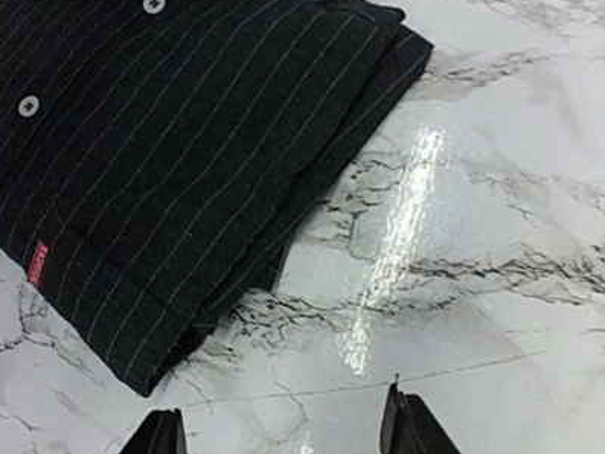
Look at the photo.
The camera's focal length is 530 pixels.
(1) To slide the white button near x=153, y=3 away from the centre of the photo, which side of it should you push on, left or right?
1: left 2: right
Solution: 2
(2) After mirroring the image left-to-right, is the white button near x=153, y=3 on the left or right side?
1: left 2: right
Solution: 2
